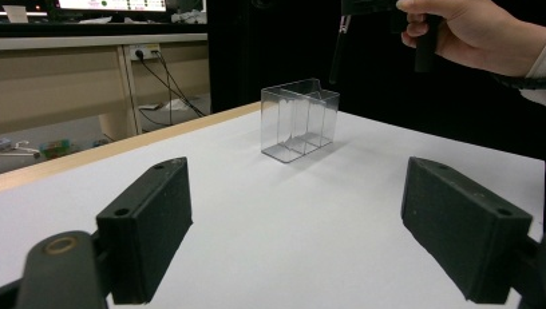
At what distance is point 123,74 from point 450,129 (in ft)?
5.035

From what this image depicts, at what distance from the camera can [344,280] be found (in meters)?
0.251

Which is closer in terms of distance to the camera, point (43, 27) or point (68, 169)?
point (68, 169)

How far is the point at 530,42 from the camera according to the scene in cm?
30.7

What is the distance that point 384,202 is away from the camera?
0.356 m

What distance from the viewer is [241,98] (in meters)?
1.612

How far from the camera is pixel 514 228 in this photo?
0.066m

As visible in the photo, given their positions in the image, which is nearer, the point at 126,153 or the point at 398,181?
the point at 398,181

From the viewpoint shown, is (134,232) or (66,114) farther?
(66,114)

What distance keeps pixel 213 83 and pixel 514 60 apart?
1.360m

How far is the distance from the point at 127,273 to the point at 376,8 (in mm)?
417

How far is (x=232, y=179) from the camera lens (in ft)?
1.279

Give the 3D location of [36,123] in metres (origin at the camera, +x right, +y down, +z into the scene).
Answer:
(-1.097, -0.143, 1.341)

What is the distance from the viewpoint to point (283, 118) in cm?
41.8

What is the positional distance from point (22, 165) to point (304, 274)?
2003 mm

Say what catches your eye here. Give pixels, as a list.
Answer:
- clear box (300,119)

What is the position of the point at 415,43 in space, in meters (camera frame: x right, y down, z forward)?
(0.199, -0.155, 0.402)

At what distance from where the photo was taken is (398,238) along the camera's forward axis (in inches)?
11.82
